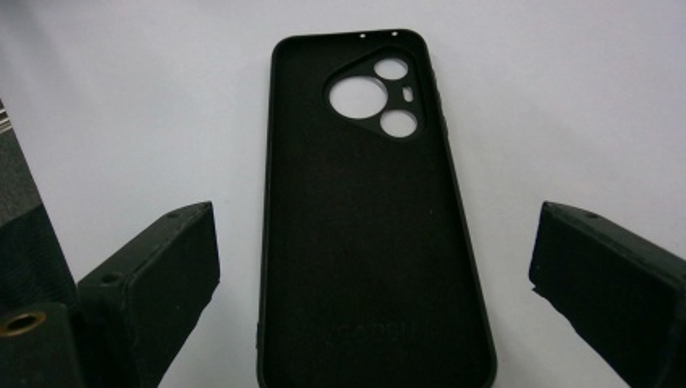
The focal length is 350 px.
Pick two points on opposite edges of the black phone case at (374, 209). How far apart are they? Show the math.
Actual size ≈ 8.2 cm
Opposite edges: (266, 209), (461, 209)
Size in the image = 461 − 266 = 195 px
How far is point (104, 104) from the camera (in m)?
0.177
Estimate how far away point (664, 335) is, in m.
0.059
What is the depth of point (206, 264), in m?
0.086
